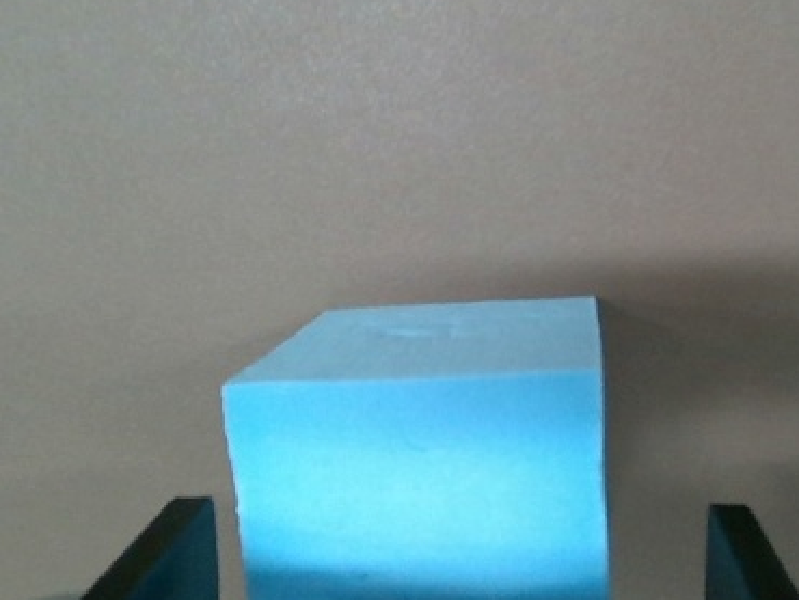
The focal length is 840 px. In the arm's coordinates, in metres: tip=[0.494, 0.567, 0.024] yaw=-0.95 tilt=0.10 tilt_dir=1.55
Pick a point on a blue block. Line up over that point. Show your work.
Blue block: pixel (420, 445)
Going straight down, the gripper lands at: (468, 521)
Offset right in the image ≈ -0.001 m
Offset up in the image ≈ 0.028 m
Image right, in the arm's axes = (cos(yaw), sin(yaw)) = (cos(-0.95), sin(-0.95)) = (0.582, -0.813)
Image up, in the arm's axes = (-sin(yaw), cos(yaw)) = (0.813, 0.582)
Move = offset right · image right + offset up · image up = -0.001 · (0.582, -0.813) + 0.028 · (0.813, 0.582) = (0.022, 0.017) m
Target = tip + move = (0.494, 0.567) + (0.022, 0.017) = (0.516, 0.584) m
Length of the move = √(0.022² + 0.017²) = 0.028 m
Lined up before the move (within 0.02 m)? 0.028 ≥ 0.02, so no
